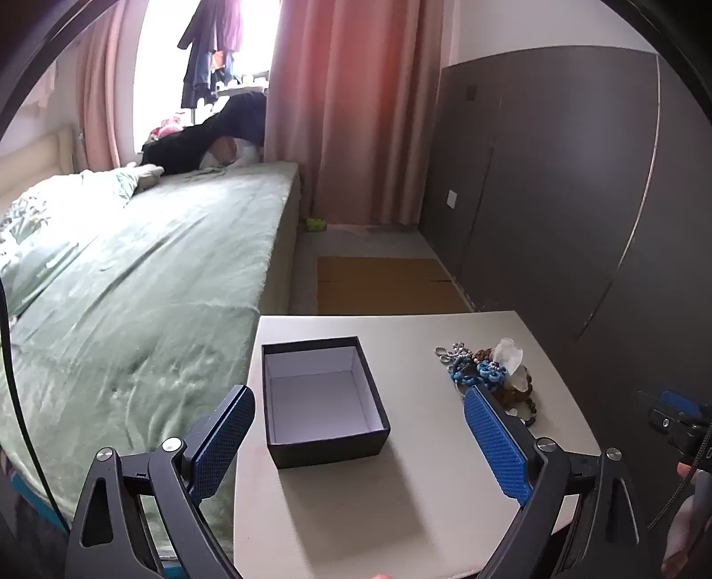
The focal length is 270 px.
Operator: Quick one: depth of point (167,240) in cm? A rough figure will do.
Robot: 57 centimetres
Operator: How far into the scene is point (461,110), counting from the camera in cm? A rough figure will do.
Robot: 106 centimetres
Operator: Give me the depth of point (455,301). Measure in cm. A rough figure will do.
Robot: 120 centimetres
